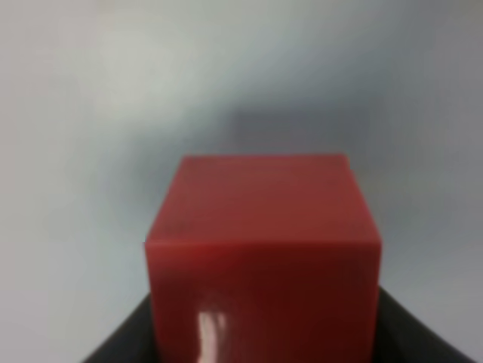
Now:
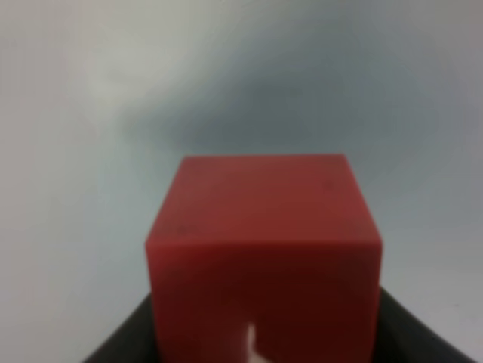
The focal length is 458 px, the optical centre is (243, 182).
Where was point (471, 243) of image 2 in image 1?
out of view
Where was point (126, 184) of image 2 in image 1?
out of view
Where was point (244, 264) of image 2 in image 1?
moved
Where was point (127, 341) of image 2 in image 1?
on the gripper
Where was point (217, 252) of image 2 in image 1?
moved
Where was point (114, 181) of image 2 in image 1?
out of view
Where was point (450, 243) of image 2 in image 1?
out of view
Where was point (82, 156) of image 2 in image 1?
out of view
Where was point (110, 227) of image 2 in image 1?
out of view
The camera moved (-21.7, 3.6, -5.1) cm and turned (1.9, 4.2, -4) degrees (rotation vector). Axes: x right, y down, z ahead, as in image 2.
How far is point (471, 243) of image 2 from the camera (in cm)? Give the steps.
Same point in image 1: out of view, so can't triangulate
Estimated depth ≈ 21.1 cm
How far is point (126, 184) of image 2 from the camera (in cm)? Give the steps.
Same point in image 1: out of view, so can't triangulate
Estimated depth ≈ 19.8 cm
